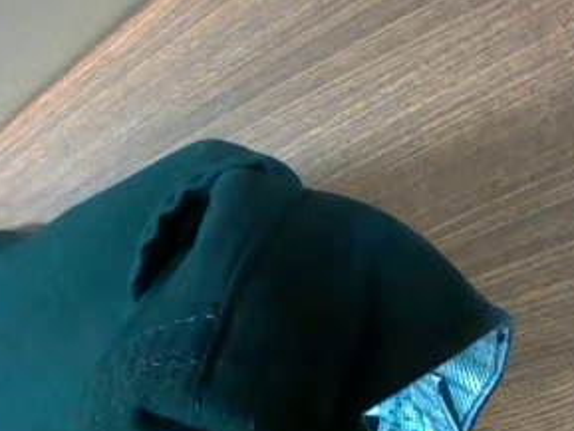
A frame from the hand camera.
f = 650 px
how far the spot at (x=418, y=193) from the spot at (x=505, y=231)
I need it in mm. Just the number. 43
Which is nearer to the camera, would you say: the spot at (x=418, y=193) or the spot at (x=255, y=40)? spot at (x=418, y=193)
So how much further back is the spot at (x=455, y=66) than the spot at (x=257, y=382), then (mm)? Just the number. 195
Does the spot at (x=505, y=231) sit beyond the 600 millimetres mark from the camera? No
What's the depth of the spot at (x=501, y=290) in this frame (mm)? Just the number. 261
